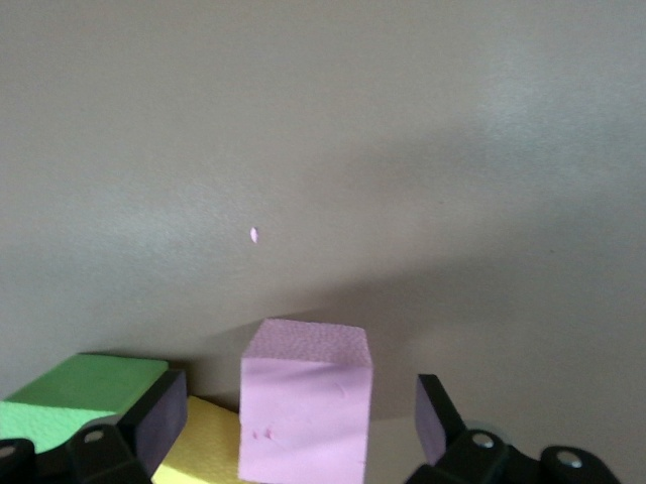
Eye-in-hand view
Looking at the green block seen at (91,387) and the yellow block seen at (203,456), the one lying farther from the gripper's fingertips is the green block.
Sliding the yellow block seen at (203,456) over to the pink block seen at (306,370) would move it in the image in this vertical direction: up.
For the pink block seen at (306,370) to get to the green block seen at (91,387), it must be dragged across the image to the left.
